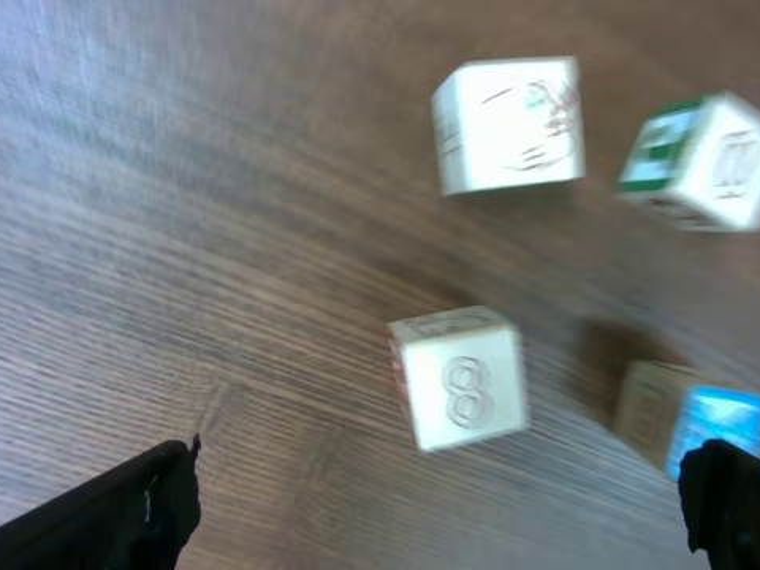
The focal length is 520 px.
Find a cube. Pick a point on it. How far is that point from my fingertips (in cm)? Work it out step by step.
Where the fingertips would meet: pixel (442, 467), depth ≈ 9.5 cm
Cube: pixel (507, 100), depth ≈ 14.1 cm
Ahead = object depth − fingertip depth = 14.1 − 9.5 = 4.6 cm
Right of the fingertips ≈ 1.7 cm
Down from the fingertips ≈ -8.5 cm
Distance = √(ahead² + right² + down²) = √(4.6² + 1.7² + (-8.5)²) = 9.8 cm
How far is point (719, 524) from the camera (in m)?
0.087
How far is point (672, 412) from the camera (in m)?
0.168
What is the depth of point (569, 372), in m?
0.189
